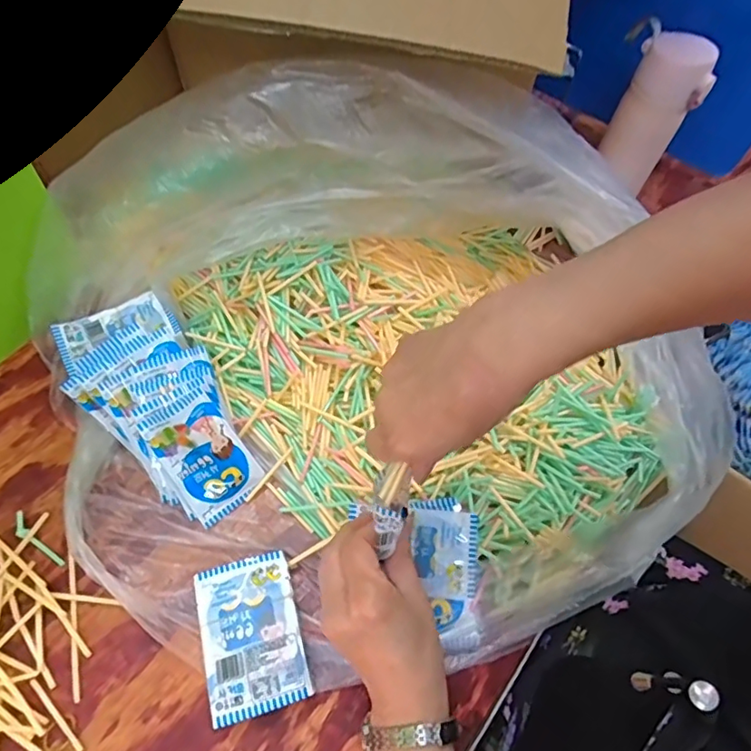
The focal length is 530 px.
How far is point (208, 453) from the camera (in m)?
0.440
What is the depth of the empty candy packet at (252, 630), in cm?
39.6
